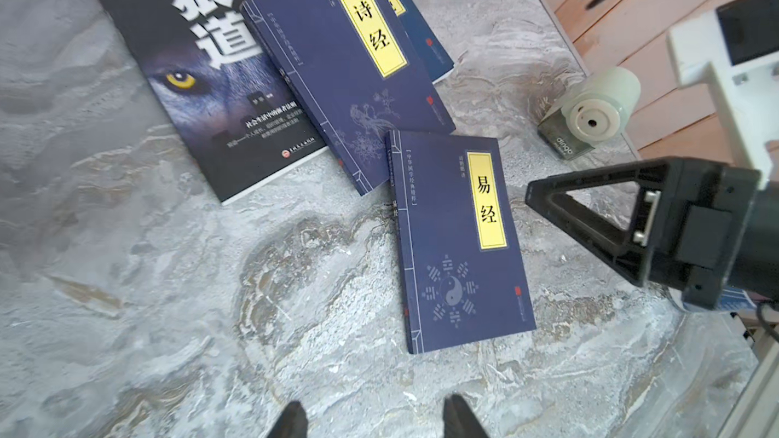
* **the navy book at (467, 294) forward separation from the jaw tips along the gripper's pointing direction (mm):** 198
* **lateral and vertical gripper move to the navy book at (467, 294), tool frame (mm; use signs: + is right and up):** 82, -128
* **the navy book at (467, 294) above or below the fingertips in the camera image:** above
